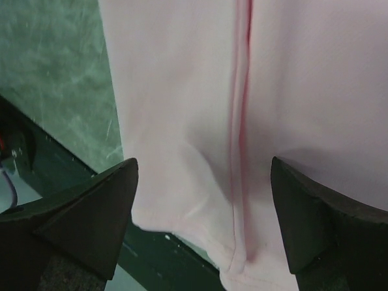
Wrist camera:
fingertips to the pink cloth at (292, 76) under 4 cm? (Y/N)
N
